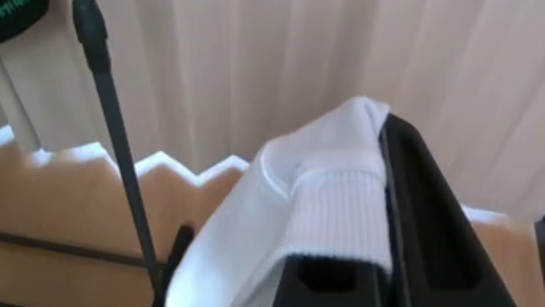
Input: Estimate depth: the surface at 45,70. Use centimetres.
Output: 122.5
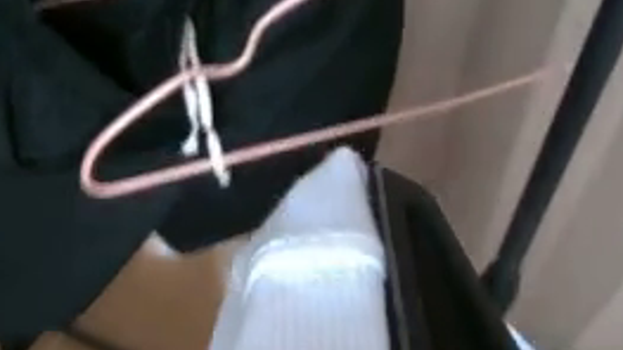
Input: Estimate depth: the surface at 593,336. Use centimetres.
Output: 122.4
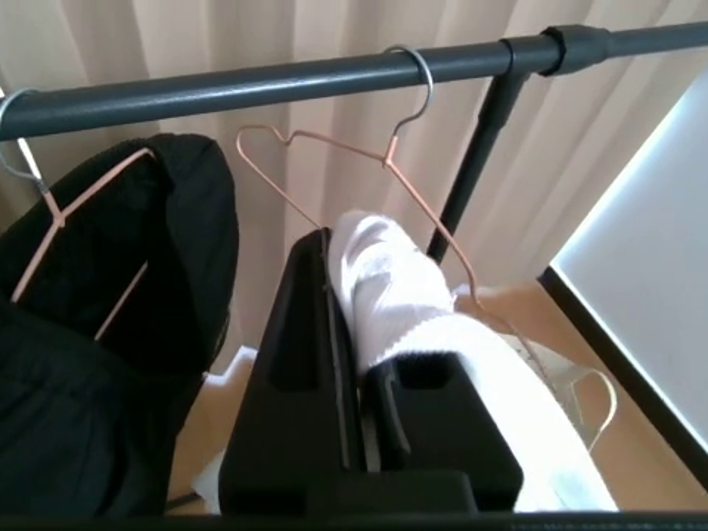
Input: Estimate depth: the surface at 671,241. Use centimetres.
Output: 130.3
